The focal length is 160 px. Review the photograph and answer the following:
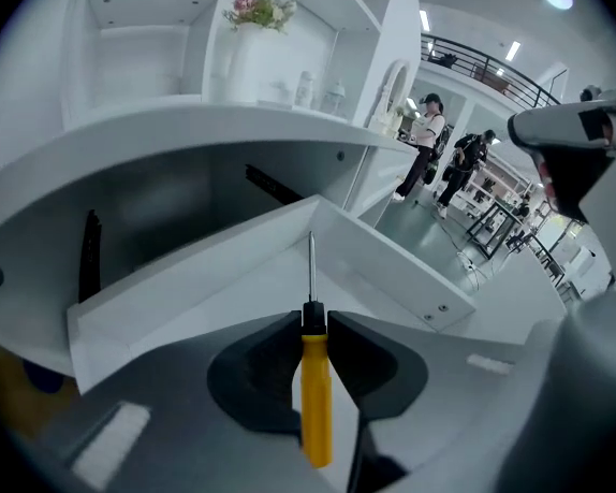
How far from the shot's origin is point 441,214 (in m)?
2.430

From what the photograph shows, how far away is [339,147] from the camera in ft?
0.695

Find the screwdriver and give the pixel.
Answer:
(316,394)

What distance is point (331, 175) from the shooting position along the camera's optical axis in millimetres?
242

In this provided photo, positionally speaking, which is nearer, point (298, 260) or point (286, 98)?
point (298, 260)

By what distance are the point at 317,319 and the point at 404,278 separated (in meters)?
0.172

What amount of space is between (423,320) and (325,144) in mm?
320

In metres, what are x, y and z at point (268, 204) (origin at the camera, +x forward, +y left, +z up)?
(0.354, 0.089, 0.094)

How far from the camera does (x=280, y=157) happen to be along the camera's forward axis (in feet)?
0.928

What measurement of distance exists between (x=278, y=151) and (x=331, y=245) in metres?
0.204

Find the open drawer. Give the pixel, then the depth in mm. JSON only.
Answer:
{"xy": [199, 286], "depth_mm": 154}

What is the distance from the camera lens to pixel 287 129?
0.071 meters

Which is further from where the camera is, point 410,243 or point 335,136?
point 410,243

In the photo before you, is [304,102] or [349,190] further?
[304,102]

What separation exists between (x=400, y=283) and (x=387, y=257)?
46mm

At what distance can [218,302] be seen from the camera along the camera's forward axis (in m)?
0.175

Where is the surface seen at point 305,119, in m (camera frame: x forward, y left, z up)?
(0.075, 0.002, 0.070)

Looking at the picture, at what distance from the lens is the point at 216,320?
161 millimetres

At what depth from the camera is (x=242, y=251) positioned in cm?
18.0
